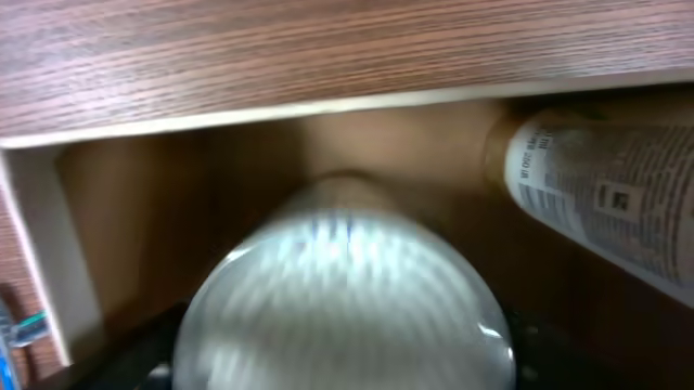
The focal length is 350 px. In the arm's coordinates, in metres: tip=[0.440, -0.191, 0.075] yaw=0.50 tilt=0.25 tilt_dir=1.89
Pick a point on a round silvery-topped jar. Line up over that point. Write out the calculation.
Round silvery-topped jar: pixel (342, 303)
Where the gripper would land: (344, 320)
Gap right in the image ~ -0.001 m
Gap up in the image ~ 0.017 m
Image right, in the arm's axes = (cos(yaw), sin(yaw)) = (cos(0.50), sin(0.50)) = (0.878, 0.479)
Image up, in the arm's axes = (-sin(yaw), cos(yaw)) = (-0.479, 0.878)
Move = gap right * image right + gap up * image up = -0.001 * (0.878, 0.479) + 0.017 * (-0.479, 0.878) = (-0.009, 0.014) m
Goal = tip + move = (0.440, -0.191) + (-0.009, 0.014) = (0.431, -0.177) m
Distance to move = sqrt((-0.009)**2 + 0.014**2) = 0.017 m
Lined up already (within 0.02 m)? 0.017 < 0.02, so yes
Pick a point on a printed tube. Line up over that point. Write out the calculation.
Printed tube: pixel (607, 200)
Where the gripper would land: (344, 320)
Gap right in the image ~ 0.070 m
Gap up in the image ~ 0.032 m
Image right, in the arm's axes = (cos(yaw), sin(yaw)) = (cos(0.50), sin(0.50)) = (0.878, 0.479)
Image up, in the arm's axes = (-sin(yaw), cos(yaw)) = (-0.479, 0.878)
Move = gap right * image right + gap up * image up = 0.070 * (0.878, 0.479) + 0.032 * (-0.479, 0.878) = (0.046, 0.062) m
Goal = tip + move = (0.440, -0.191) + (0.046, 0.062) = (0.486, -0.129) m
Distance to move = sqrt(0.046**2 + 0.062**2) = 0.077 m
Lined up already (within 0.02 m)? 0.077 >= 0.02, so no
